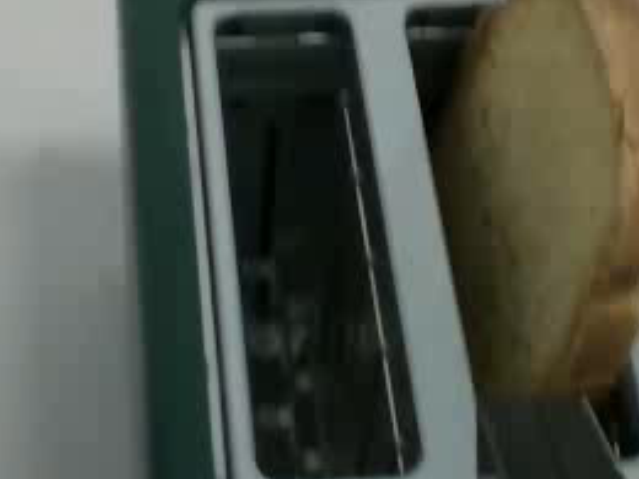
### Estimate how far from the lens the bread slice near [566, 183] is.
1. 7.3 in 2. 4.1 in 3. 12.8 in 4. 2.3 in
3

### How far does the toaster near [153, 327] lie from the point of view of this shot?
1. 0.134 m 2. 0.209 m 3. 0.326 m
3

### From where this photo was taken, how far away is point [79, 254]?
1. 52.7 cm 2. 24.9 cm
1

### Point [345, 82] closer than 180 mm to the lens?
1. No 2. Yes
1

